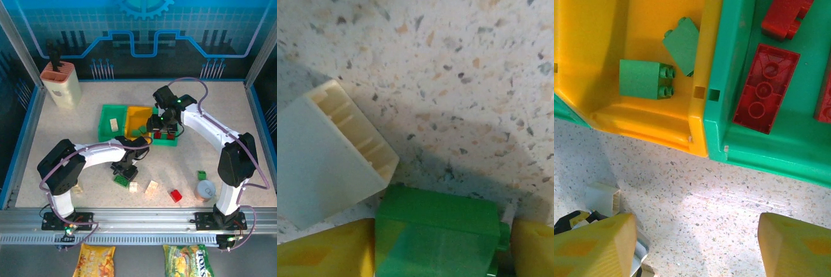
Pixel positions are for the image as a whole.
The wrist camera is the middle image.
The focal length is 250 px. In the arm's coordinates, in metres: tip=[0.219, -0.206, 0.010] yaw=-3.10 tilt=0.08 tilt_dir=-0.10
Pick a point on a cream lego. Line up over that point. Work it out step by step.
Cream lego: pixel (308, 162)
Spot straight below the gripper: (444, 233)
Offset right in the image ≈ -0.036 m
Offset up in the image ≈ 0.038 m
Image right, in the arm's axes = (cos(yaw), sin(yaw)) = (cos(-3.10), sin(-3.10)) = (-0.999, -0.042)
Image up, in the arm's axes = (-sin(yaw), cos(yaw)) = (0.042, -0.999)
Move = offset right · image right + offset up · image up = -0.036 · (-0.999, -0.042) + 0.038 · (0.042, -0.999) = (0.038, -0.036) m
Target = tip + move = (0.219, -0.206) + (0.038, -0.036) = (0.257, -0.242) m
Distance to move = √(0.038² + (-0.036)²) = 0.052 m
Lined up to begin with (within 0.02 m)? 0.052 ≥ 0.02, so no
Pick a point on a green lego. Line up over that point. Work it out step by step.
Green lego: pixel (437, 241)
Spot straight below the gripper: (444, 233)
Offset right in the image ≈ -0.001 m
Offset up in the image ≈ 0.010 m (as if seen from straight overhead; perspective puts the point's pixel below the landing spot)
Image right, in the arm's axes = (cos(yaw), sin(yaw)) = (cos(-3.10), sin(-3.10)) = (-0.999, -0.042)
Image up, in the arm's axes = (-sin(yaw), cos(yaw)) = (0.042, -0.999)
Move = offset right · image right + offset up · image up = -0.001 · (-0.999, -0.042) + 0.010 · (0.042, -0.999) = (0.001, -0.010) m
Target = tip + move = (0.219, -0.206) + (0.001, -0.010) = (0.220, -0.216) m
Distance to move = √(0.001² + (-0.010)²) = 0.010 m
Lined up to begin with (within 0.02 m)? 0.010 < 0.02, so yes
